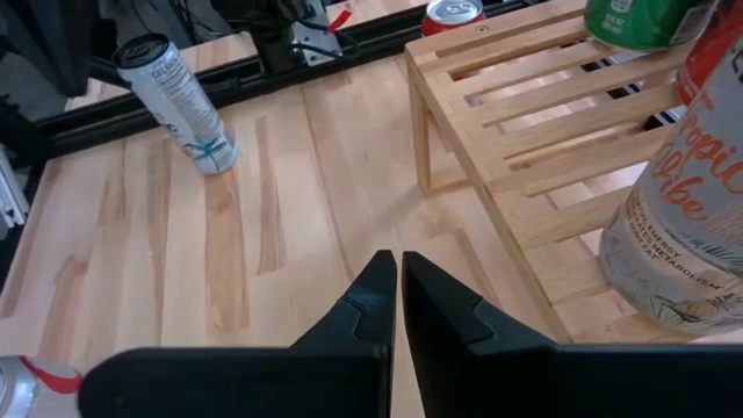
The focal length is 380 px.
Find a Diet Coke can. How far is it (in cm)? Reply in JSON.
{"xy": [40, 383], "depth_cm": 23.6}
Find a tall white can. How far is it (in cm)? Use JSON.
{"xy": [671, 239], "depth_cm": 11.5}
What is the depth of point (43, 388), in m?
0.237
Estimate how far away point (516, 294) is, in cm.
32.6
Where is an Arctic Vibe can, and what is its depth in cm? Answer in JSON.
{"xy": [153, 69], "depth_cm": 34.0}
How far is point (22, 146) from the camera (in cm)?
49.9
